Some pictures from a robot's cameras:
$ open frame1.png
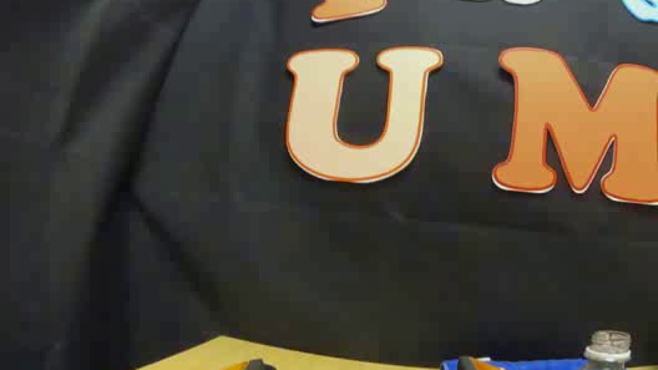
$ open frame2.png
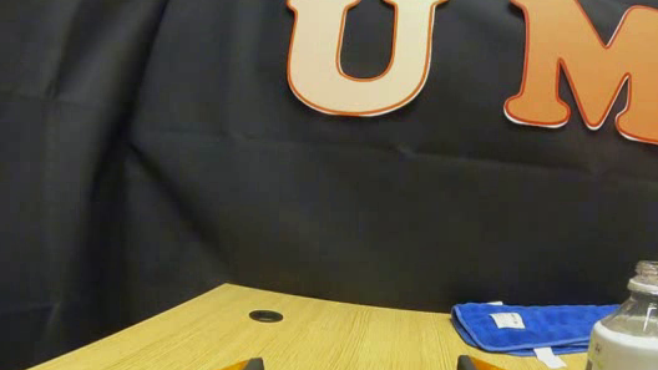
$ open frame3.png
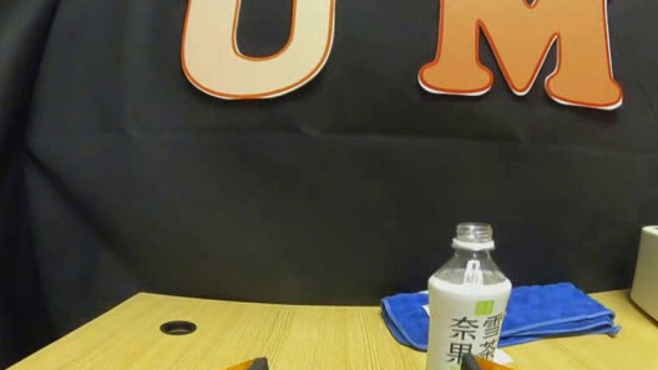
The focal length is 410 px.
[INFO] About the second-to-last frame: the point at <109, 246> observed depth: 78 centimetres.
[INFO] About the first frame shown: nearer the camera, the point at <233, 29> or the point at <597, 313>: The point at <597, 313>.
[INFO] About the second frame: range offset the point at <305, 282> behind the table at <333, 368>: 30 centimetres.
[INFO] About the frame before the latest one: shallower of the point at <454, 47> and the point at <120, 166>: The point at <454, 47>.
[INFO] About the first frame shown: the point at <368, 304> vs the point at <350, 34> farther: The point at <350, 34>.
